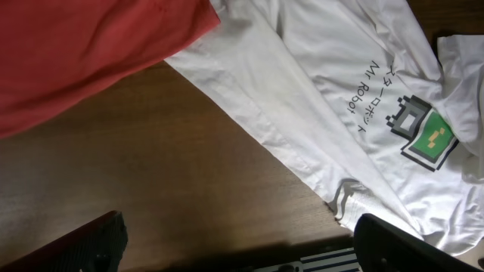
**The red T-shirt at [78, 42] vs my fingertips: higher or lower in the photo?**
Higher

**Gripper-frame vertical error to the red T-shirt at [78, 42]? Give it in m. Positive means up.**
0.051

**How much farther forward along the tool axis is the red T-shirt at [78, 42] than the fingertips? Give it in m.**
0.247

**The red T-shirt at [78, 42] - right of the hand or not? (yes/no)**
No

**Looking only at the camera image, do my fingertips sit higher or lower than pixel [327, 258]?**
Higher

